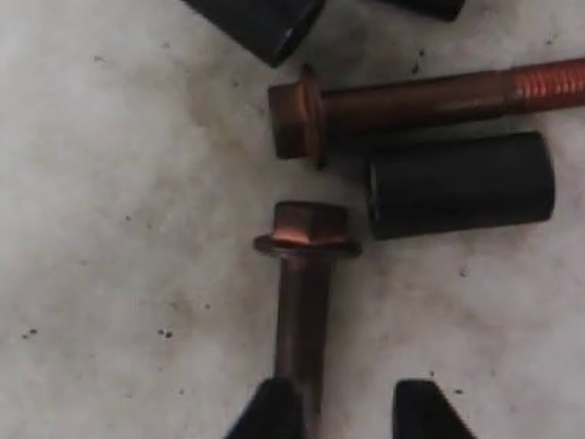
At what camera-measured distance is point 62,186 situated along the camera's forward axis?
0.157m

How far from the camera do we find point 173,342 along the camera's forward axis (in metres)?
0.156

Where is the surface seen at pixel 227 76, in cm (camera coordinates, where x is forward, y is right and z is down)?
(15.6, -1.3, -2.9)

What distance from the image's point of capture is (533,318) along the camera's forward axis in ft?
0.507

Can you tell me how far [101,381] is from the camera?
0.156 metres

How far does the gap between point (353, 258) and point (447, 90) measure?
0.120ft

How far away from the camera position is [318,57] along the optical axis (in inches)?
6.11

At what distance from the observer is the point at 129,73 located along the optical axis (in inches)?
6.15

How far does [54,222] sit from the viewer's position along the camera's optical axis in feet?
0.514

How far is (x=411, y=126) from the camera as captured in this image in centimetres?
14.7

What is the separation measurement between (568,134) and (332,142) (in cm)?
4.8

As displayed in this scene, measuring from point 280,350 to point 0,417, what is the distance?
0.186ft

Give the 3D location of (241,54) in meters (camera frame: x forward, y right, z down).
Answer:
(0.156, -0.010, -0.033)

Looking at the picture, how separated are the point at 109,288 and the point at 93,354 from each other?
0.53 inches

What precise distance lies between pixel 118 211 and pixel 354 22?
0.198 feet

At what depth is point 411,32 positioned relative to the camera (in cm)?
15.5

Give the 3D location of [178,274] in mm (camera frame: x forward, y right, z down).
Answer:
(156, -23, 11)

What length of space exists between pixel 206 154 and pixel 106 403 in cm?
5.3
